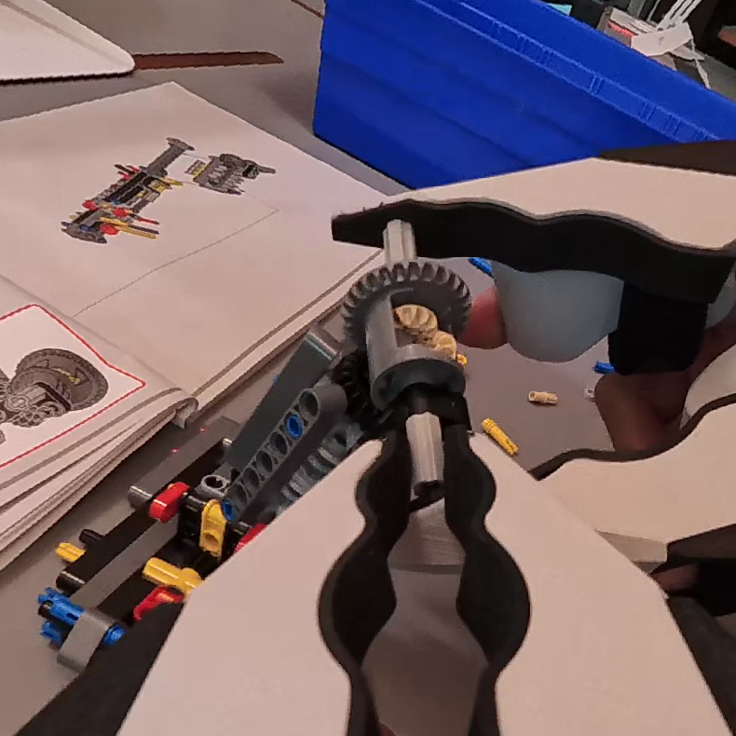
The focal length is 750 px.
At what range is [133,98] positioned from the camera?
508 mm

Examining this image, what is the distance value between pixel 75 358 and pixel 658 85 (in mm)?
522

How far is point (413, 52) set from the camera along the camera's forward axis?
1.657ft

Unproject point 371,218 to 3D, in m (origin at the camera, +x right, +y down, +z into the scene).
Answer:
(0.002, -0.032, 0.190)

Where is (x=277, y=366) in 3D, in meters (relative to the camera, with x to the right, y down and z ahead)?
(-0.036, 0.003, 0.335)

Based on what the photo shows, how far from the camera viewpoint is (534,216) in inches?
7.09

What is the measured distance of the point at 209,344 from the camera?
0.32 meters

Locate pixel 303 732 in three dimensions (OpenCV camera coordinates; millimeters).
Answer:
(-7, 38, 72)

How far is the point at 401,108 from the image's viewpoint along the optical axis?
0.53 meters

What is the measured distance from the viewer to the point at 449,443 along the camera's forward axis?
13.2 centimetres

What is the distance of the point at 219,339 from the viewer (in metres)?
0.33

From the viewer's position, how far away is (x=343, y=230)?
0.646 feet

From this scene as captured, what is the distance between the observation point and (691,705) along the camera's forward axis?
0.236 feet
